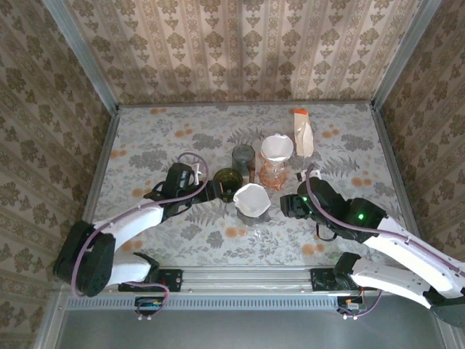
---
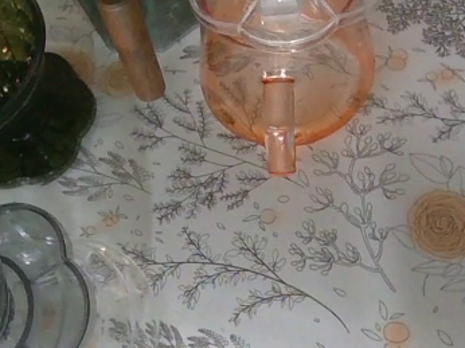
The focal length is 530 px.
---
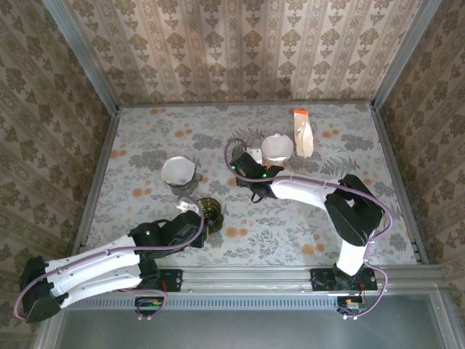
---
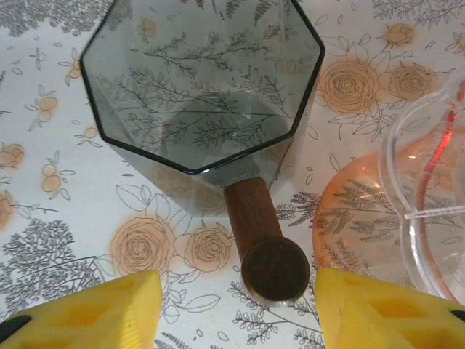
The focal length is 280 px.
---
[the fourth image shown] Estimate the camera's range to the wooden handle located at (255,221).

9.1 centimeters

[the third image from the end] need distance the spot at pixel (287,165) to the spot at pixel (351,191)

6.2 centimeters

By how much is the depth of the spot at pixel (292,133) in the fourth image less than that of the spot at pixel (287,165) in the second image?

17.2 centimeters

